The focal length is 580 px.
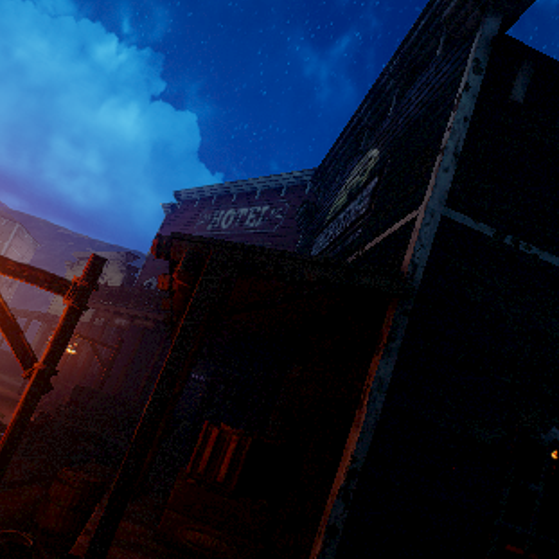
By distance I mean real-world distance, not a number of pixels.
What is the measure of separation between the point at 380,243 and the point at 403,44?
417cm

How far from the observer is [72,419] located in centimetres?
1484

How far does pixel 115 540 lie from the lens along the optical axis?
549cm

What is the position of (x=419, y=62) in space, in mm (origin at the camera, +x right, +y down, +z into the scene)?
(2258, -3490, 8957)

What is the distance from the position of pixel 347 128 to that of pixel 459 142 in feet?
22.4

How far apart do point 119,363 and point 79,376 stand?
4.01 meters

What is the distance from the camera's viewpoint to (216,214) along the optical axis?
3014cm

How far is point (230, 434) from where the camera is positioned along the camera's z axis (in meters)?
6.44

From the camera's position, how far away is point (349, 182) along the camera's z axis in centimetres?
1156

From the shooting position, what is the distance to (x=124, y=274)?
115 feet

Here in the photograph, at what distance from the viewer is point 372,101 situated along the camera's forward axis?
10.9 m

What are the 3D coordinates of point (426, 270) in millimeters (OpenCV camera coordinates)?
(1508, -101, 5720)

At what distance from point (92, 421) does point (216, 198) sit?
51.3 ft

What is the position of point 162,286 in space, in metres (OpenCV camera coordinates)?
(-1.39, 0.07, 7.15)

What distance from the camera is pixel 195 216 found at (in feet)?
105

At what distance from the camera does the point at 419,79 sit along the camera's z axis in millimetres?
8734

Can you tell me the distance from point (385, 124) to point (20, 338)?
23.2 feet
